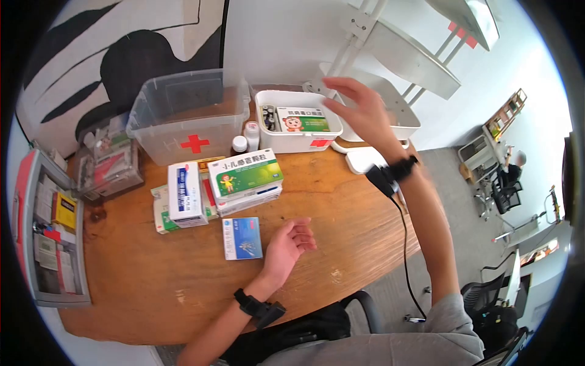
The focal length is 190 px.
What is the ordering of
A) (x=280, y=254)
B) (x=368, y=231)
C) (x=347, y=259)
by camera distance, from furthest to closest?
(x=368, y=231), (x=347, y=259), (x=280, y=254)

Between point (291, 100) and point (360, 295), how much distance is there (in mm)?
641

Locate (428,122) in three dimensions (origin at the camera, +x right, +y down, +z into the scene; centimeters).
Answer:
(129.6, -55.0, 138.8)

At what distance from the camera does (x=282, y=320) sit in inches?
12.69

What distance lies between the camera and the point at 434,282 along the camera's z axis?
24.2 cm

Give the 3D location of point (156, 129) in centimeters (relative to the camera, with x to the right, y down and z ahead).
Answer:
(-33.4, -12.2, 35.7)

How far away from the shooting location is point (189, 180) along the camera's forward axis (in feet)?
0.98

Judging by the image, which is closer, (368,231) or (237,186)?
(237,186)

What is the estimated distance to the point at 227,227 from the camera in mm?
367

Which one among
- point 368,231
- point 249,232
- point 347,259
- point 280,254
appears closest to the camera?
point 280,254

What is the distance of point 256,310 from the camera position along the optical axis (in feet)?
0.95

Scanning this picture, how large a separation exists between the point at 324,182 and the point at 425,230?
0.960 feet

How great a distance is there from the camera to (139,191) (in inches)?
13.86

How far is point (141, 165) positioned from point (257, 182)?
1.019ft

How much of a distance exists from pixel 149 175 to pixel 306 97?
18.84 inches

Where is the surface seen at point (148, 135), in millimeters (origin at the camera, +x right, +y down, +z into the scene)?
(-366, -111, 358)

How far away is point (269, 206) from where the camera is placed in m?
0.44

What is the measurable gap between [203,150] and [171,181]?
0.475ft

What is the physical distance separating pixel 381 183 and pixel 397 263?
318mm

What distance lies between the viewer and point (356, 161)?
0.54m

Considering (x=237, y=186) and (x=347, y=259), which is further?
(x=347, y=259)

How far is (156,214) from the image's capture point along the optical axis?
0.32 m
